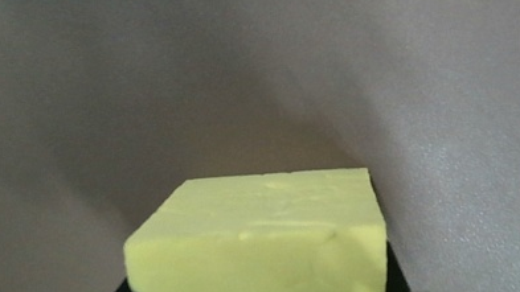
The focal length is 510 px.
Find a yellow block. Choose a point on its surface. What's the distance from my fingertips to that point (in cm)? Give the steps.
Where the fingertips would meet: pixel (271, 260), depth ≈ 16.4 cm
Yellow block: pixel (256, 271), depth ≈ 12.0 cm
Forward = object depth - fingertip depth = 12.0 - 16.4 = -4.4 cm
Right of the fingertips ≈ -0.1 cm
Down from the fingertips ≈ -1.4 cm
Distance = √(forward² + right² + down²) = √((-4.4)² + (-0.1)² + (-1.4)²) = 4.6 cm
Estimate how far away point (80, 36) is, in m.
0.174
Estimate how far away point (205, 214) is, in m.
0.136
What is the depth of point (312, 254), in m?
0.119
